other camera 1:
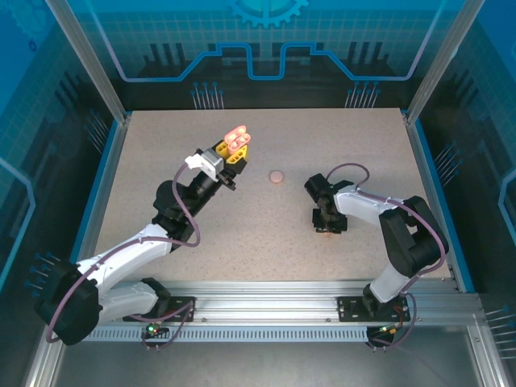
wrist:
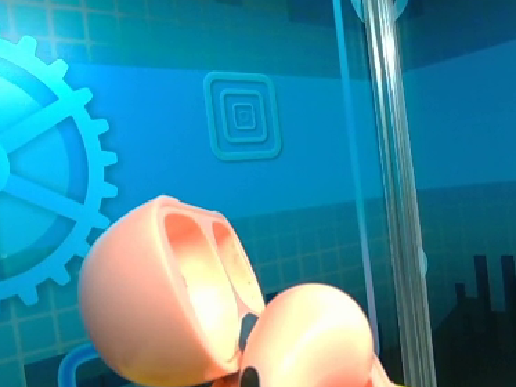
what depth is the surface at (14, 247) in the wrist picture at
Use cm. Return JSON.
{"result_cm": 54.3}
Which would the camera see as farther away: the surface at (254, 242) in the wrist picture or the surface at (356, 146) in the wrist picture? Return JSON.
{"result": "surface at (356, 146) in the wrist picture"}
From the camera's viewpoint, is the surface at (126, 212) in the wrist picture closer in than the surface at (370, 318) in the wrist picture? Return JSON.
{"result": true}
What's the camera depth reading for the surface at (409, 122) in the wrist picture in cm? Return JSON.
{"result_cm": 86.4}
